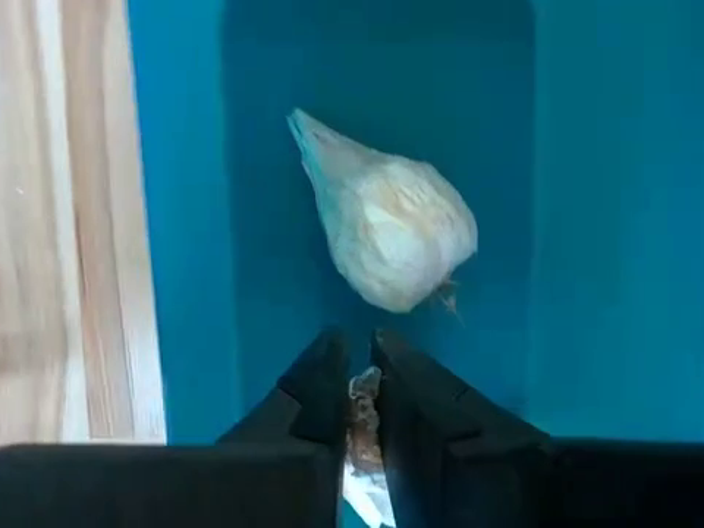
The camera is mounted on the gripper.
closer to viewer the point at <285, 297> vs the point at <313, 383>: the point at <313, 383>
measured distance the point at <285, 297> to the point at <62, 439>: 9 centimeters
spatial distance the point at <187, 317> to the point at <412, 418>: 11 centimeters
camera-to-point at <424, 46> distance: 16 centimeters
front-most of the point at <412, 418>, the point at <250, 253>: the point at <412, 418>
